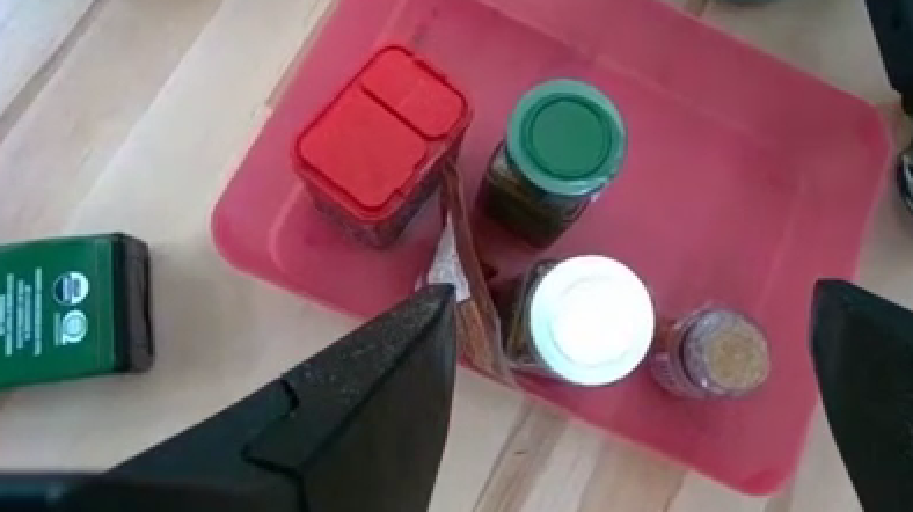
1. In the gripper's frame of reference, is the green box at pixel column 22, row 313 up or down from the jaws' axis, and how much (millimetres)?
Move the gripper 93mm down.
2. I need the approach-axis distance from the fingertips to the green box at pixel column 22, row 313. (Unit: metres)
Around 0.159m forward.
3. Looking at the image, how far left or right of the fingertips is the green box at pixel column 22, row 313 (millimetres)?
Estimate: 226mm to the left.
